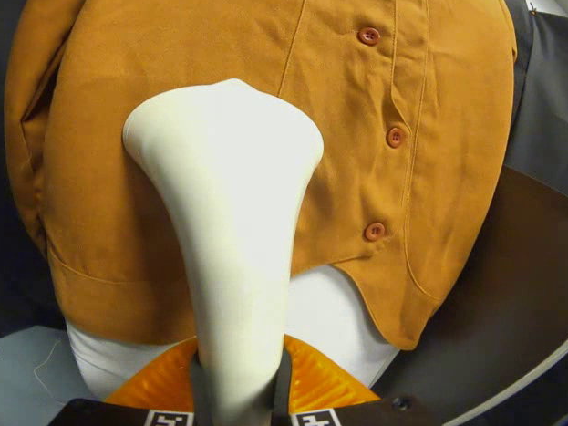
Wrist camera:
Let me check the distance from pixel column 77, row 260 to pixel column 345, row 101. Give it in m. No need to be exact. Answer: 0.21 meters.
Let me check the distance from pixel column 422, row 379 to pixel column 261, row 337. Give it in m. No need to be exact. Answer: 0.28 meters.
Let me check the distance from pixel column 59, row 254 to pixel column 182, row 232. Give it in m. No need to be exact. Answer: 0.11 meters.
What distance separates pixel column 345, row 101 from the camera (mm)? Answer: 182 millimeters.
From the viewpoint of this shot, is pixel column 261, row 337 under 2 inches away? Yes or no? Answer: No.
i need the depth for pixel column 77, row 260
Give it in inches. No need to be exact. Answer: 6 inches.
